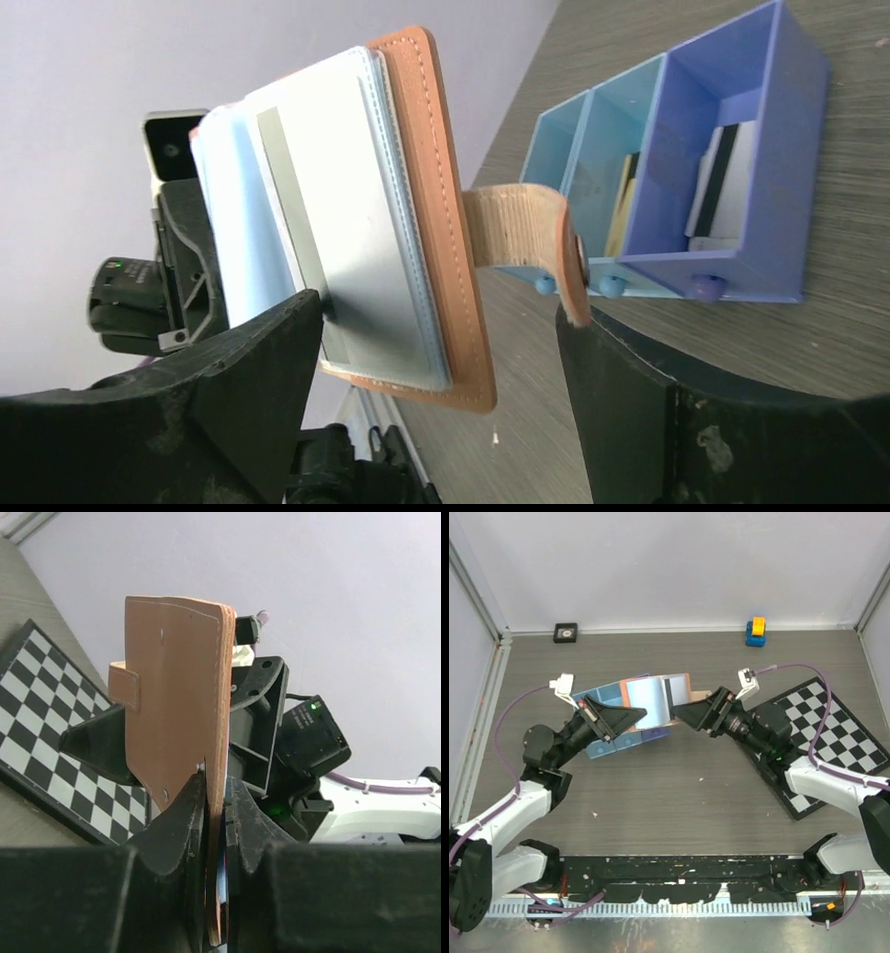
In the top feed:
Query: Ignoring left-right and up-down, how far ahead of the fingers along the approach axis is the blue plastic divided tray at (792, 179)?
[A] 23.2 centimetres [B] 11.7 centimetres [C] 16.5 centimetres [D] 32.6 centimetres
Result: [B]
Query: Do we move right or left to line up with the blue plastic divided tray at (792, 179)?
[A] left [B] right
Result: [B]
